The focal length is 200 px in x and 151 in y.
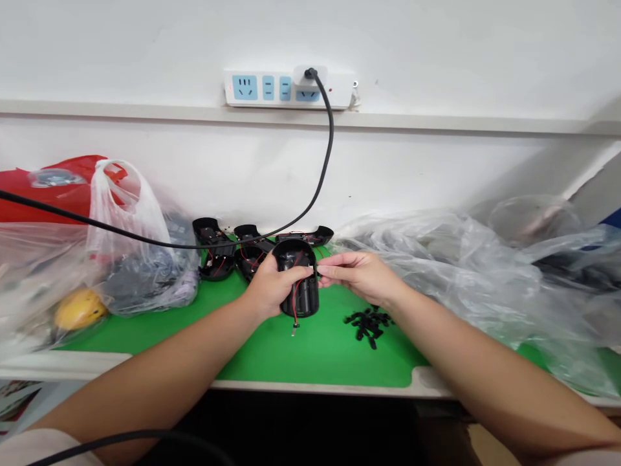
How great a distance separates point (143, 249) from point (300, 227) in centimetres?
33.8

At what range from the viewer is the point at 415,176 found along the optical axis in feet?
1.47

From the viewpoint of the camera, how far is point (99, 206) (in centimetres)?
24.3

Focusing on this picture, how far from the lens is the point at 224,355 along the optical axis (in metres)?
0.23

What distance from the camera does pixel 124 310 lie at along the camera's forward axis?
0.27 m

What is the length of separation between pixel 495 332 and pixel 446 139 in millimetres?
404

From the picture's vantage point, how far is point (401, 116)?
346mm

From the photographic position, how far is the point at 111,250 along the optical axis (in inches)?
10.07

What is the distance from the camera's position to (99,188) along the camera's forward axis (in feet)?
0.79

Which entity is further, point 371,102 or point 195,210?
point 195,210

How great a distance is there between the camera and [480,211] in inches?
20.15

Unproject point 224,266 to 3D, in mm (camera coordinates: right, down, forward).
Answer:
(-176, 89, 398)

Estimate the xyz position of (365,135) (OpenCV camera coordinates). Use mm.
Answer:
(96, -229, 375)

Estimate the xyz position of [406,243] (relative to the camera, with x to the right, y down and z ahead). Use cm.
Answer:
(18.1, 2.6, 40.9)

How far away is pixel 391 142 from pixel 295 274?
35.9 centimetres

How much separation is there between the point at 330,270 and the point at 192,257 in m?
0.25

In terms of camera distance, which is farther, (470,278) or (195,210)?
(195,210)

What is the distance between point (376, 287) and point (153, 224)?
0.32 m

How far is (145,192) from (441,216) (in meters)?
0.53

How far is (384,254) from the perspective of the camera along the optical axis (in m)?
0.36

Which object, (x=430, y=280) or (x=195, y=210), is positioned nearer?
(x=430, y=280)

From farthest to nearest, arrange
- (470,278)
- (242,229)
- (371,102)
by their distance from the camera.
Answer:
(242,229) → (371,102) → (470,278)

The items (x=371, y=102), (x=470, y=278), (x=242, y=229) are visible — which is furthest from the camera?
(x=242, y=229)
